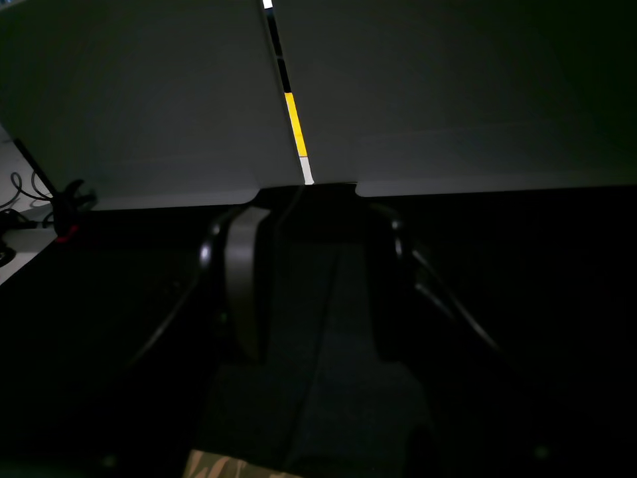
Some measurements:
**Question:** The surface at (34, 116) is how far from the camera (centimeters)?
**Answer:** 66.8 cm or so.

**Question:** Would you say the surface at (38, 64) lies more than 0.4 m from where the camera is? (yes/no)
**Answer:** Yes

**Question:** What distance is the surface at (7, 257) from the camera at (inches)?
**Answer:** Depth: 25.3 in.

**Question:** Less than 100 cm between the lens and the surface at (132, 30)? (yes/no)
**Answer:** Yes

